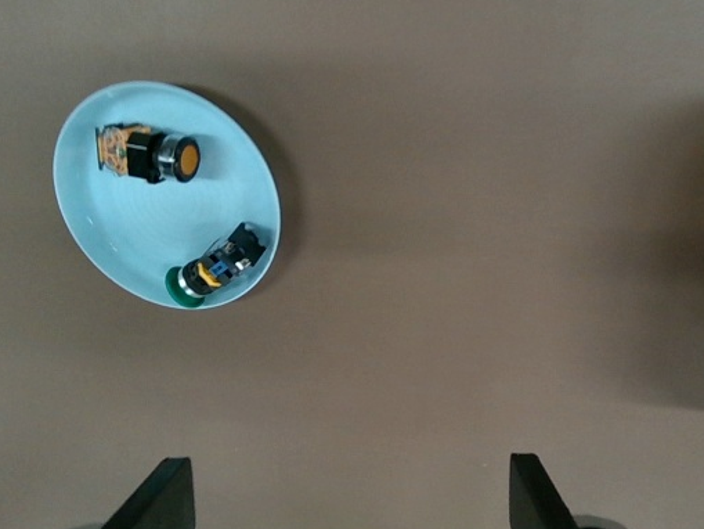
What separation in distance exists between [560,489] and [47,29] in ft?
1.897

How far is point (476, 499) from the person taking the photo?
52.0 centimetres

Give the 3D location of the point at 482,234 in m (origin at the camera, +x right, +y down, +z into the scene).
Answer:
(0.100, -0.023, 0.404)

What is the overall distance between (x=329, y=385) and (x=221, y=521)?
24.2 centimetres

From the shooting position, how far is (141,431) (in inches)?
22.32

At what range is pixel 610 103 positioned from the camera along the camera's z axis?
1.139ft

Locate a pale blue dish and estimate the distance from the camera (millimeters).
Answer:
(96, 213), 460 millimeters

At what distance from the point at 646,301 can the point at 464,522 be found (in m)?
0.294

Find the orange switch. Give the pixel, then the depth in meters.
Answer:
[151,155], 0.398 meters

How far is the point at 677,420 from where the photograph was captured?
1.438 ft

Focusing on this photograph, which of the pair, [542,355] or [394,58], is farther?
[542,355]

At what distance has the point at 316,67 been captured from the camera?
14.87 inches

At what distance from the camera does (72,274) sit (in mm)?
498

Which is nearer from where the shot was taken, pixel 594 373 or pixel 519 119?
pixel 519 119

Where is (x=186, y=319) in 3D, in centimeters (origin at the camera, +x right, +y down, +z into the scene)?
(-14.9, 4.9, 49.5)

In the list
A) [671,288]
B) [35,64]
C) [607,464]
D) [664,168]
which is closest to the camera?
[664,168]

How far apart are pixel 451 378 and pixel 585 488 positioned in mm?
174

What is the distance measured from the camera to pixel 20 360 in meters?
0.556

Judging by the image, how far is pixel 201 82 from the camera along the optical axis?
399mm
